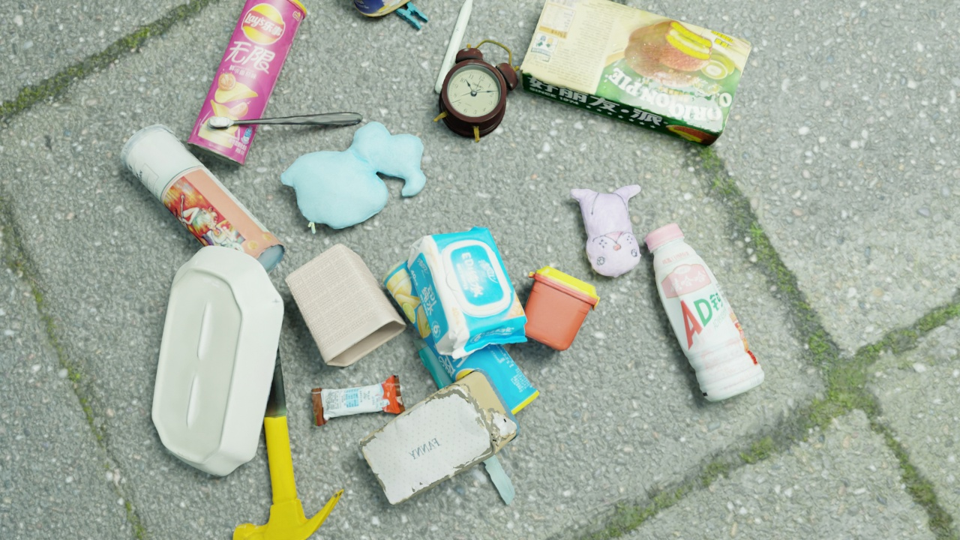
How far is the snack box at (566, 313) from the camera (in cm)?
76.5
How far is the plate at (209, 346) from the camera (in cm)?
77.6
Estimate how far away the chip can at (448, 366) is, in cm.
77.8
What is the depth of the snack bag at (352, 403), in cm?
79.9
